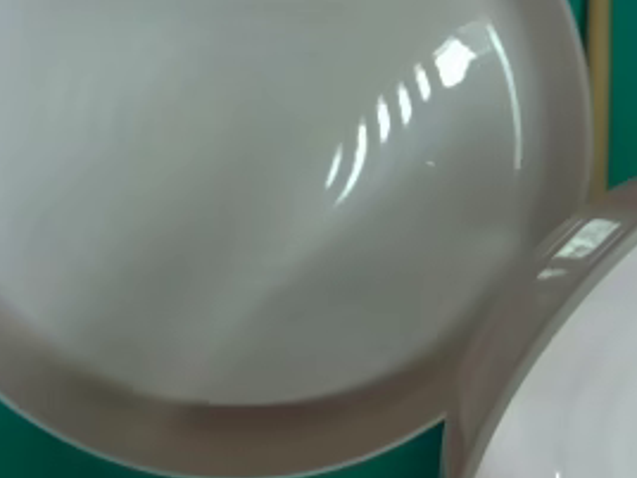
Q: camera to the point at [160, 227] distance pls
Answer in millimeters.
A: 226mm
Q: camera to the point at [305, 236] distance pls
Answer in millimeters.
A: 227mm
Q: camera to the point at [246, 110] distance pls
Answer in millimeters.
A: 225mm
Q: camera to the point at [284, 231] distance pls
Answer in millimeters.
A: 227mm
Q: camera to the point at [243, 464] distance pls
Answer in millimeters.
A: 214mm
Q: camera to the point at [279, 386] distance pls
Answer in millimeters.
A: 229mm
